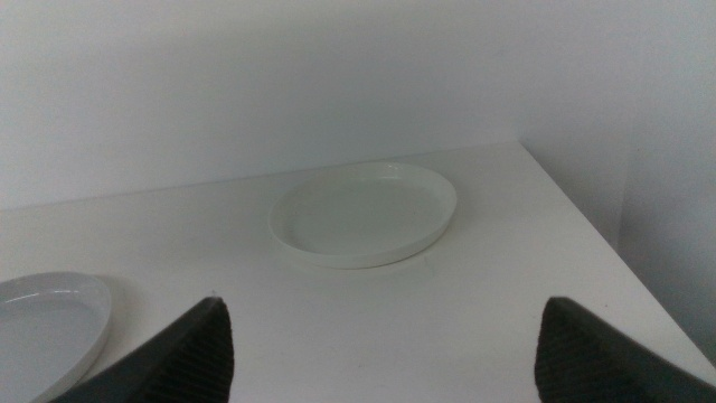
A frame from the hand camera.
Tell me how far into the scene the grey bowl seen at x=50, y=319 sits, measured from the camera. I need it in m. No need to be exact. About 0.41 metres.
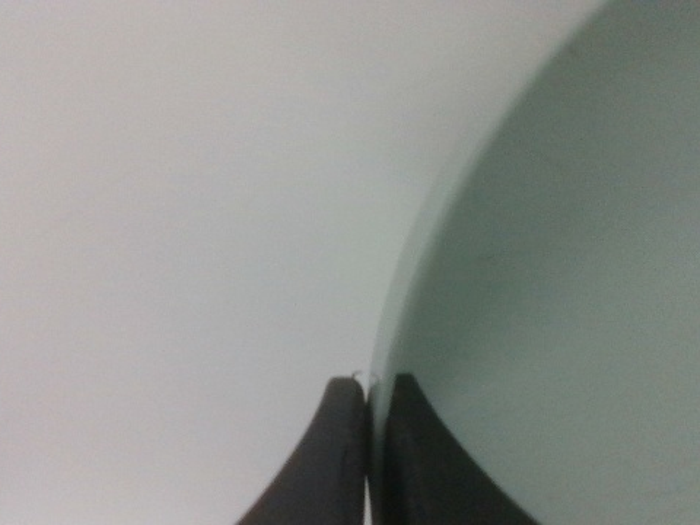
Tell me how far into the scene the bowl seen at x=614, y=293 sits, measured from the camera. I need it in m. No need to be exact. About 0.13 metres.
